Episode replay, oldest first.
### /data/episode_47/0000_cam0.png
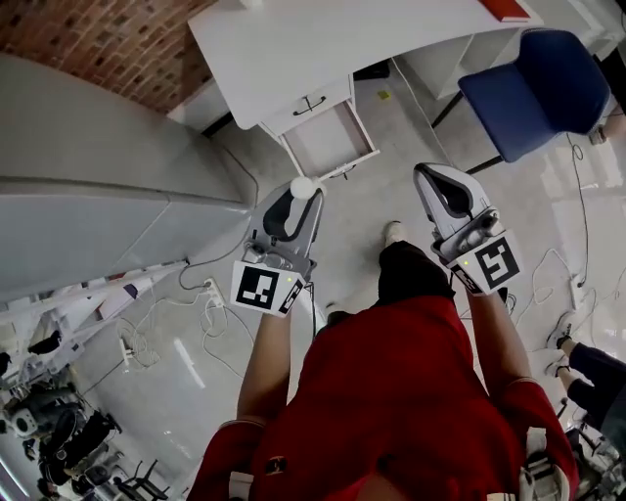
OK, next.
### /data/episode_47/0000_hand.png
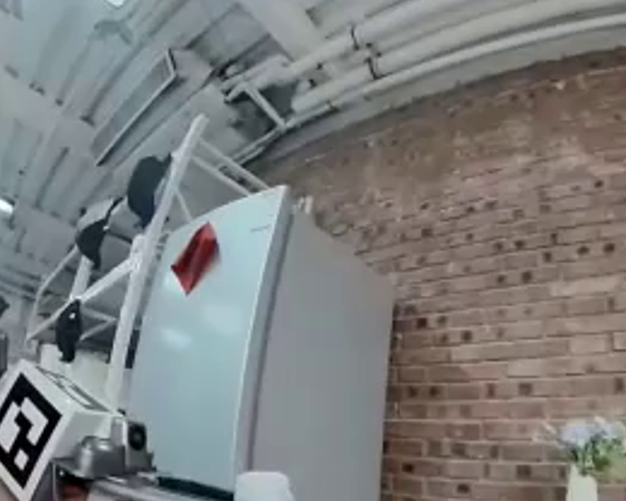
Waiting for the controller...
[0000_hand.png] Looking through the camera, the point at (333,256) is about 984 mm away.
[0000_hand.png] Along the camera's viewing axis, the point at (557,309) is 861 mm out.
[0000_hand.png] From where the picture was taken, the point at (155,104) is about 2284 mm away.
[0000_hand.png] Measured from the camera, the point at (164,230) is 1453 mm away.
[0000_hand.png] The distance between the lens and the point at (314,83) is 2000 mm.
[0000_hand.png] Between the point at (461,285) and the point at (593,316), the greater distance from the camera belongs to the point at (461,285).
